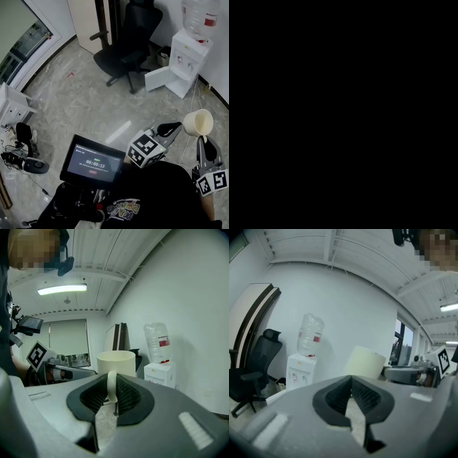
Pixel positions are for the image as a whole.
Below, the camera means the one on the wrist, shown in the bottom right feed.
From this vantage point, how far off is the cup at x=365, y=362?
~11.9cm
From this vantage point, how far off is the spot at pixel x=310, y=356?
~69.2cm
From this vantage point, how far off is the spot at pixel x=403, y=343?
~191.8cm
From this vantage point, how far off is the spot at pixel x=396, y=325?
~181.8cm
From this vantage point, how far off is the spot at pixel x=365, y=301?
~122.0cm
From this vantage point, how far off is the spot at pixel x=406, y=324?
~187.3cm
